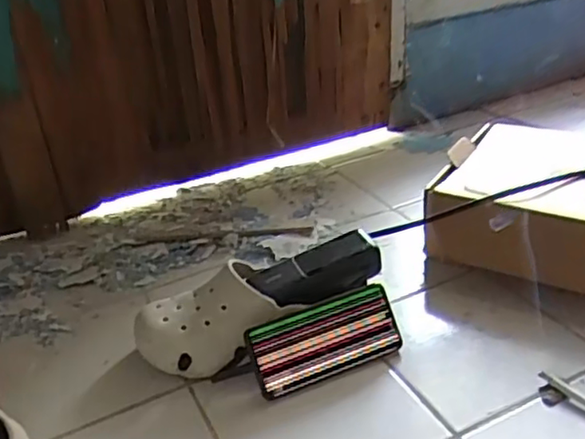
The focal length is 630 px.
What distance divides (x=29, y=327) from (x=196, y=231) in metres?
0.275

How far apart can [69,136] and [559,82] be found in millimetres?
1065

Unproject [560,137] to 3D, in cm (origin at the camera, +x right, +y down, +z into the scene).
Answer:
(45.8, -14.0, 109.9)

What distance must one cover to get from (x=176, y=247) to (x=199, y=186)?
0.732 ft

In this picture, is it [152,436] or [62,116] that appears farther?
[62,116]

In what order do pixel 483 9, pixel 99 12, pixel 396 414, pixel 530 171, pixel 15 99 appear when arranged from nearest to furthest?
pixel 396 414 → pixel 99 12 → pixel 15 99 → pixel 530 171 → pixel 483 9

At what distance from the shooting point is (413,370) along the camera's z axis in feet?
2.267

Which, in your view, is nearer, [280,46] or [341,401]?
[341,401]

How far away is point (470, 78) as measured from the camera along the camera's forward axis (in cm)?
135.7

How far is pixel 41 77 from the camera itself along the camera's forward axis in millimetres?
954

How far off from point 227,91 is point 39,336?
0.530 metres

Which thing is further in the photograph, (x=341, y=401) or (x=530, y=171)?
(x=530, y=171)

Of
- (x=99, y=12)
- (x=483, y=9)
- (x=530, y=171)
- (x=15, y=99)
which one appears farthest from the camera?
(x=483, y=9)

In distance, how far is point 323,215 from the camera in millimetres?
999

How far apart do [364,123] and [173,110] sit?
380 mm

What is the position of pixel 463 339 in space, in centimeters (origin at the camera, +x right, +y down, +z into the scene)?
(19.3, 13.6, 72.4)

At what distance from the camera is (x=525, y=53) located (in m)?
1.408

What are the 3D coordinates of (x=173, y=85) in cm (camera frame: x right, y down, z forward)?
(-19.9, -22.5, 105.5)

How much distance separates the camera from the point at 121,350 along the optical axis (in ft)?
2.467

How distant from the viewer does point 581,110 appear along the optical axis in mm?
1290

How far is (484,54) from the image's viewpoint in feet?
4.438

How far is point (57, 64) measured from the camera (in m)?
0.939

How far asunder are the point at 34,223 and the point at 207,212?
0.378 meters
